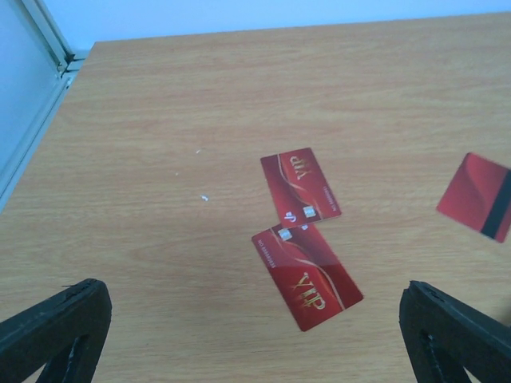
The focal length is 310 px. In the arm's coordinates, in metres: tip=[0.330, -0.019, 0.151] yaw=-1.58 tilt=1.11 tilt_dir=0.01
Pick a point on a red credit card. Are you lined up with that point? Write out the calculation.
Red credit card: at (316, 287)
Going straight down, the gripper lands at: (264, 370)
Error right in the picture ~ 0.040 m
Error up in the picture ~ 0.055 m
Picture right, in the arm's axes = (cos(yaw), sin(yaw)) = (cos(-1.58), sin(-1.58)) = (-0.009, -1.000)
Picture up, in the arm's axes = (-sin(yaw), cos(yaw)) = (1.000, -0.009)
Move = error right * picture right + error up * picture up = 0.040 * (-0.009, -1.000) + 0.055 * (1.000, -0.009) = (0.055, -0.040) m
New position = tip + move = (0.330, -0.019) + (0.055, -0.040) = (0.385, -0.059) m
Distance to move = sqrt(0.055**2 + (-0.040)**2) = 0.068 m
Lined up (within 0.02 m)? 0.068 >= 0.02, so no
